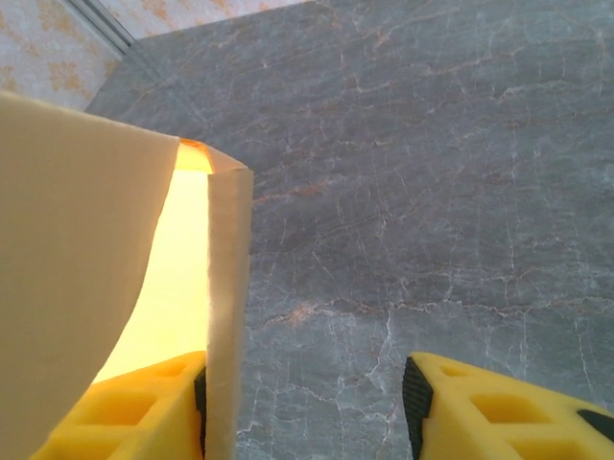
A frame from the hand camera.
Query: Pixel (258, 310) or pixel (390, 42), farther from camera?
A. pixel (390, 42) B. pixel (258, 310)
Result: A
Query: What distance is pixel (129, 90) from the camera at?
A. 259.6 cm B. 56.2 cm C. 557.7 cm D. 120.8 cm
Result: B
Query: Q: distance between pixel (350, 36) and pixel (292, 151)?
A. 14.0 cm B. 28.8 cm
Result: A
